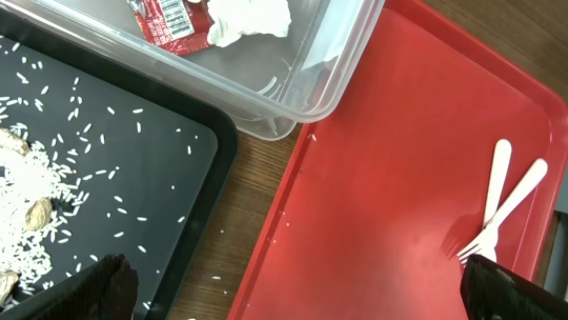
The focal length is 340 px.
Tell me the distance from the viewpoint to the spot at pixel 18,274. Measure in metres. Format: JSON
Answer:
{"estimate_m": 0.232}
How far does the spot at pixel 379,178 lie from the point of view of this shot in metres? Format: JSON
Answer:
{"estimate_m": 0.312}
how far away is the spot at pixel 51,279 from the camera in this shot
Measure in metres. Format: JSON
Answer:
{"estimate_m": 0.238}
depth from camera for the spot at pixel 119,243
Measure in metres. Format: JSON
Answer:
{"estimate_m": 0.250}
